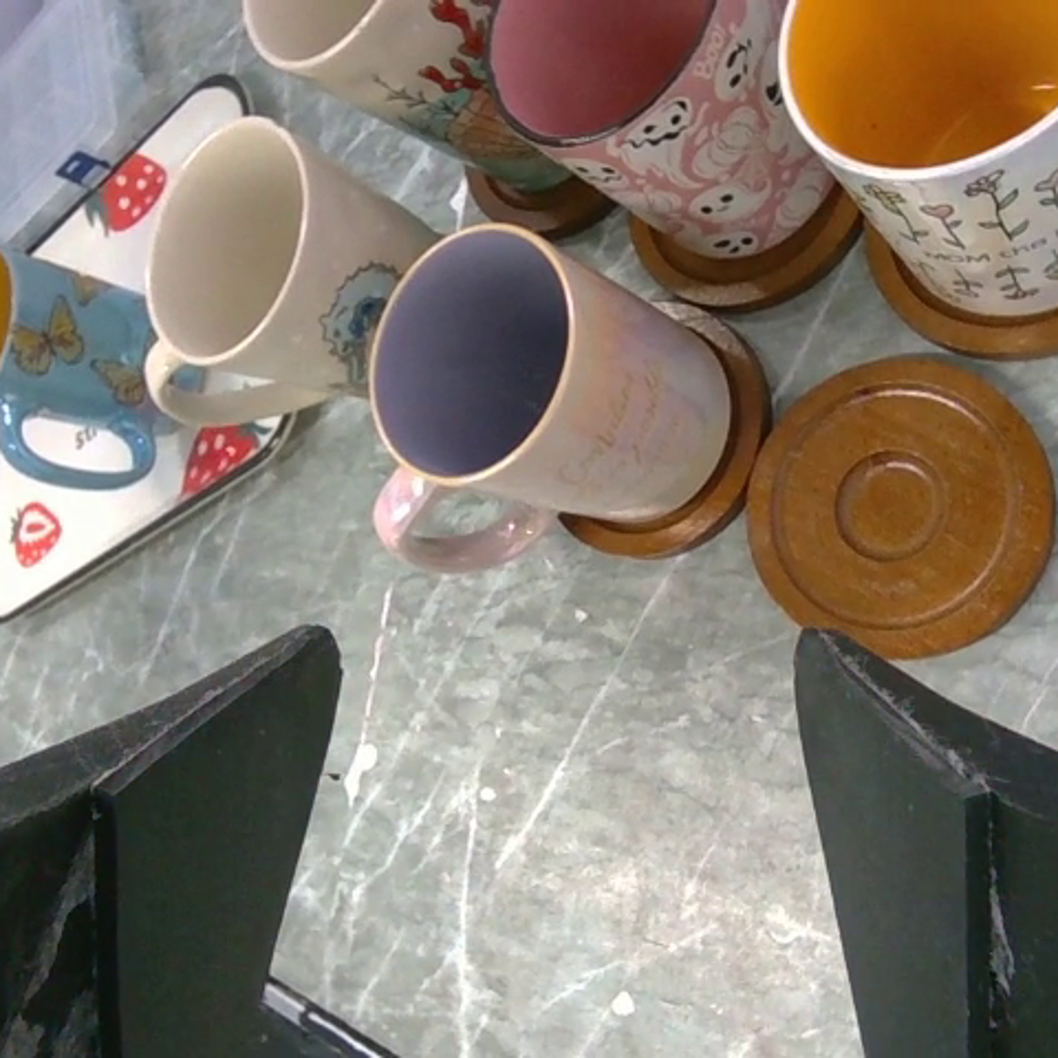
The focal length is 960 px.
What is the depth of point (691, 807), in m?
0.383
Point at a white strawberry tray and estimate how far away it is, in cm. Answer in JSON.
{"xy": [49, 534], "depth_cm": 66.0}
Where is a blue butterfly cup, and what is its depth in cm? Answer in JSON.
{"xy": [49, 336], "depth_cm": 50.6}
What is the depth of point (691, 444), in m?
0.356
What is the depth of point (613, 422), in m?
0.310
